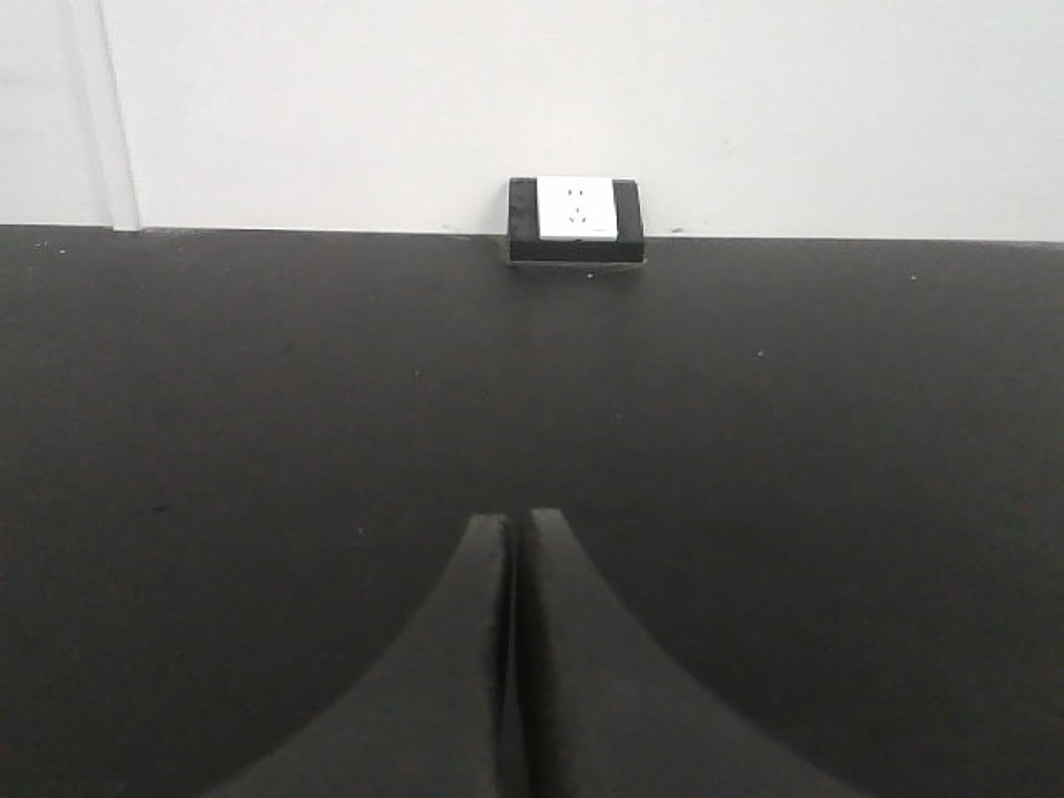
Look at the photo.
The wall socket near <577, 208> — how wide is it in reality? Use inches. I'd estimate 3.4 inches.
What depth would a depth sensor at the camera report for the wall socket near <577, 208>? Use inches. 34.9 inches.
